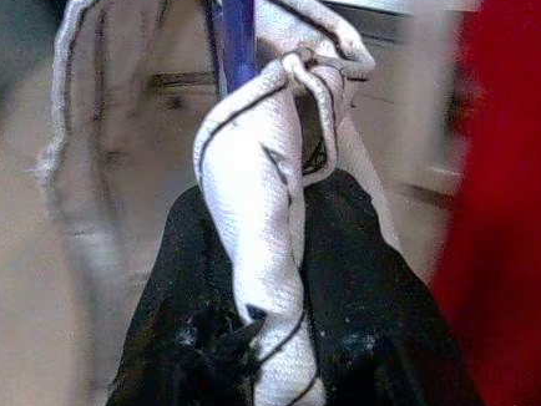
the spot at pixel (377, 253) depth (from camera) ... 7 cm
the spot at pixel (289, 298) depth (from camera) ... 6 cm
the spot at pixel (327, 309) depth (from camera) ... 6 cm
the spot at pixel (324, 172) depth (from camera) ... 8 cm
the spot at pixel (239, 236) depth (from camera) ... 6 cm
the spot at pixel (291, 45) depth (from camera) ... 8 cm
the spot at pixel (239, 236) distance from the spot at pixel (289, 298) ... 1 cm
depth at the spot at pixel (327, 236) ... 7 cm
